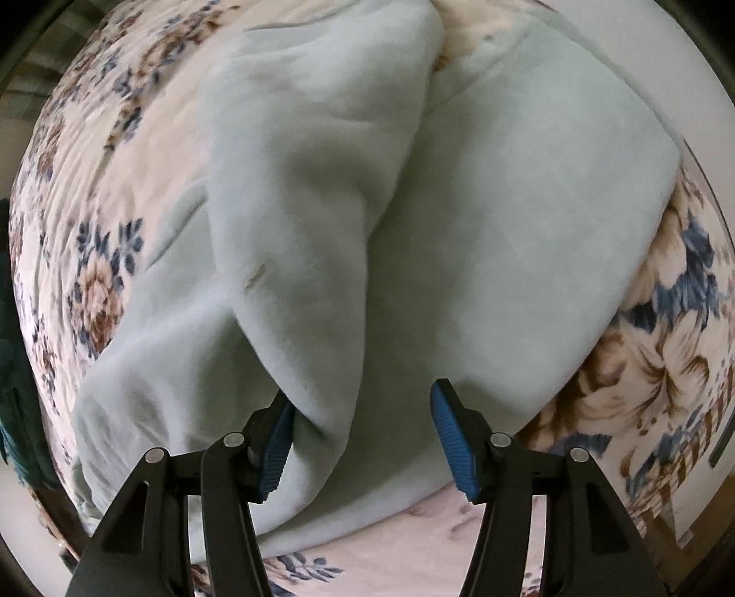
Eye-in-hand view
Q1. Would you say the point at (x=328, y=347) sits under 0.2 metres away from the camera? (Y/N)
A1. Y

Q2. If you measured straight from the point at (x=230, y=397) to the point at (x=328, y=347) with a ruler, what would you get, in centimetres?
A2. ~6.0 centimetres

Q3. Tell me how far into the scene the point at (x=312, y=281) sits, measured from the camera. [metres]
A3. ~0.094 metres

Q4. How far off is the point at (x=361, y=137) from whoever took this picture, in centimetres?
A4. ~9.6 centimetres

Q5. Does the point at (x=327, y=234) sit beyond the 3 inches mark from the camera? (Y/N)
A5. Y

